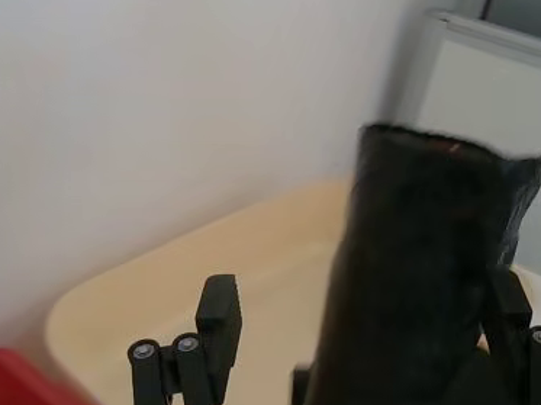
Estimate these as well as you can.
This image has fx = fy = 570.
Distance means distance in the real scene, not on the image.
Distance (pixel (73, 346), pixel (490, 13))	995 mm.
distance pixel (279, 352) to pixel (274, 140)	231 mm.
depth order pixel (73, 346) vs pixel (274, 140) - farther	Pixel (274, 140).
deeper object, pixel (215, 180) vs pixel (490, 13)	Pixel (490, 13).
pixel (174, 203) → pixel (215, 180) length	60 mm.
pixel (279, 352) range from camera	511 mm.
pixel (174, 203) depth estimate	501 mm.
